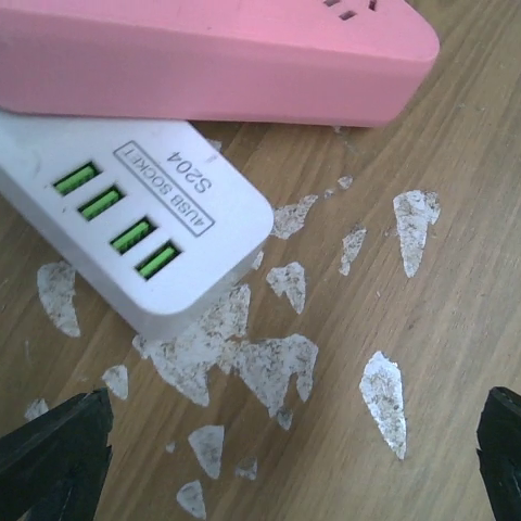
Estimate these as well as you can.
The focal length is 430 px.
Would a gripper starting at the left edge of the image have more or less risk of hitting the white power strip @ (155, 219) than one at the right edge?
more

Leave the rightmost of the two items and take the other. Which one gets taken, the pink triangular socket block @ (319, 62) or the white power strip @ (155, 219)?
the white power strip

